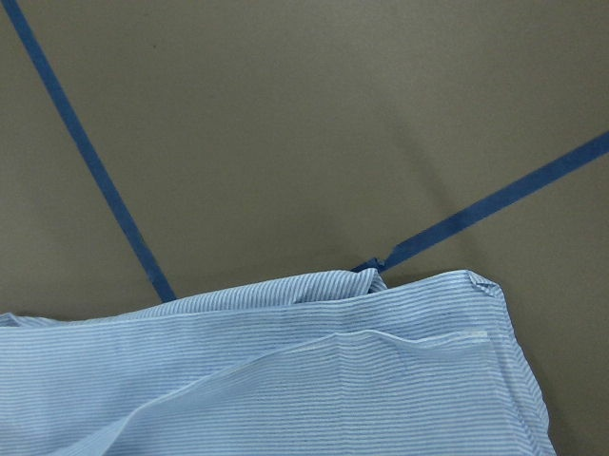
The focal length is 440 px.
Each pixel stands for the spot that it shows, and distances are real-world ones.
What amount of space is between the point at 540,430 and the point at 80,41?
1.165ft

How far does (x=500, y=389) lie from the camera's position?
0.228 m

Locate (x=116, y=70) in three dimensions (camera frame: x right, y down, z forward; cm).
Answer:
(-12.1, -10.0, 28.1)

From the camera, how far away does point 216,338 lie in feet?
0.849

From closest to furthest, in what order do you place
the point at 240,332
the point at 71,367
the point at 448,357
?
the point at 448,357 → the point at 240,332 → the point at 71,367

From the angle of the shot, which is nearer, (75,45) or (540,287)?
(540,287)

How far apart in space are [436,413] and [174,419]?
0.153 metres

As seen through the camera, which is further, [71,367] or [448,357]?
[71,367]

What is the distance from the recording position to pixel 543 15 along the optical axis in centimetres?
23.6

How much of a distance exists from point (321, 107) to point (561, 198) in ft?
0.464

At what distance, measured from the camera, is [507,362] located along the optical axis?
0.756ft

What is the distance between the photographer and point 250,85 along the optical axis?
0.265 m

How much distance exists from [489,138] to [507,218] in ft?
0.148

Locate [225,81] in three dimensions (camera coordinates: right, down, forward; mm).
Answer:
(-49, -89, 268)

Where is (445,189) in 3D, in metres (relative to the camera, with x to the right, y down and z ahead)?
(0.078, -0.021, 0.246)

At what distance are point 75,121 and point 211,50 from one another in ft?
0.333

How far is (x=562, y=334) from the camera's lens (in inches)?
9.32

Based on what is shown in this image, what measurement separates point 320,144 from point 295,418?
6.25 inches

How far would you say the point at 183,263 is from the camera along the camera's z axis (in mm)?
276

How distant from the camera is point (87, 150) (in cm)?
28.5

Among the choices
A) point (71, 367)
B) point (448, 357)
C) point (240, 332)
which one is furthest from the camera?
point (71, 367)

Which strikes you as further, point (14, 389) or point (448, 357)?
point (14, 389)

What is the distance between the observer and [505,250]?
0.242m
